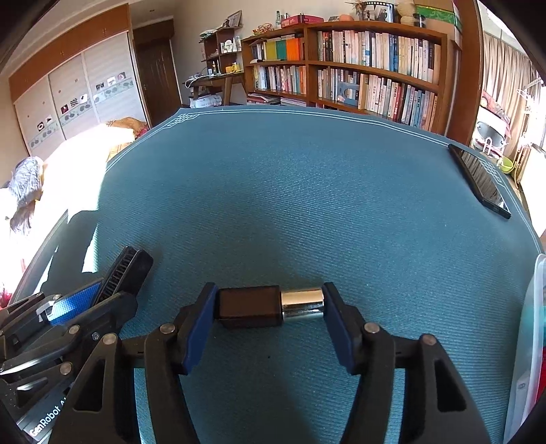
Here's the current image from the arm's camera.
I need to know which is nearer the camera, the point at 363,78 or the point at 155,76.

The point at 363,78.

I need to know which is nearer the camera, the point at 252,277 or the point at 369,201.

The point at 252,277.

I need to know which is nearer the camera, the point at 131,240 or the point at 240,67.

The point at 131,240.

